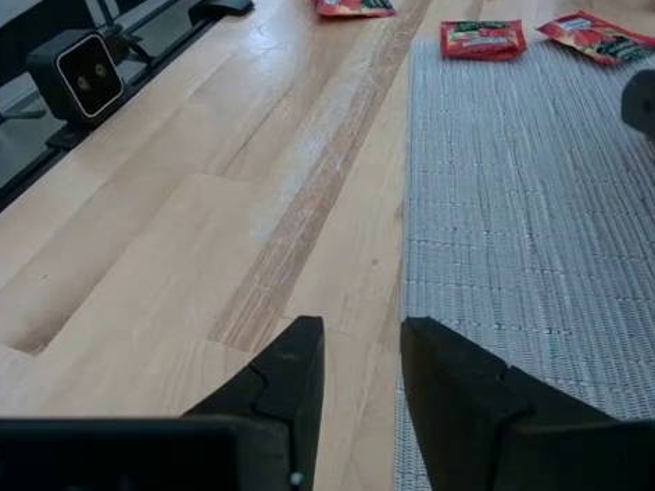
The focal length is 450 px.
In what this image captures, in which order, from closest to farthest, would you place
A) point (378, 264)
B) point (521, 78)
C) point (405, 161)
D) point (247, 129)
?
1. point (378, 264)
2. point (405, 161)
3. point (247, 129)
4. point (521, 78)

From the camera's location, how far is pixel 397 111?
31.1 cm

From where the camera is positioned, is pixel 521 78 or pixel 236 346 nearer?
pixel 236 346

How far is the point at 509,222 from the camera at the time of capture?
9.38 inches

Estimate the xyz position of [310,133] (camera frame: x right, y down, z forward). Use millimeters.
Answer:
(-12, -74, 299)

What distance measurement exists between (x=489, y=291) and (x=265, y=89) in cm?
22.4

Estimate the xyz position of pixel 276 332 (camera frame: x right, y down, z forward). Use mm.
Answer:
(-23, 39, 201)

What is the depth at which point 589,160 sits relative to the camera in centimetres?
26.9

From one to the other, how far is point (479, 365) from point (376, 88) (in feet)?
0.953

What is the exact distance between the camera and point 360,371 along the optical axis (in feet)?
0.613

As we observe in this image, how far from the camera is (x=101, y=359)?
0.195 m

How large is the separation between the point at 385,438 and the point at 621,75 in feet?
1.040

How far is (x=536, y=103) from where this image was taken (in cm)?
31.0

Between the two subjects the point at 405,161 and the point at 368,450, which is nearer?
the point at 368,450

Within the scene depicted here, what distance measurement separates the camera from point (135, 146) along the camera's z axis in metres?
0.299

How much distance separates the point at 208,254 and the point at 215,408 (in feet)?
0.590

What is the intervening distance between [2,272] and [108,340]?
8.2cm

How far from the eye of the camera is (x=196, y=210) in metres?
0.255

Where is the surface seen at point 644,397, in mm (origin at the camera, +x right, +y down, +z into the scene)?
(122, 59, 174)

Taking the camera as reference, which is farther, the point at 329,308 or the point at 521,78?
the point at 521,78

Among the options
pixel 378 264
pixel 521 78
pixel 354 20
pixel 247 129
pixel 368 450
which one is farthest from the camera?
pixel 354 20

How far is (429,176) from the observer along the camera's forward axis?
0.265m

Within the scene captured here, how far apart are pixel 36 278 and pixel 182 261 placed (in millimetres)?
76
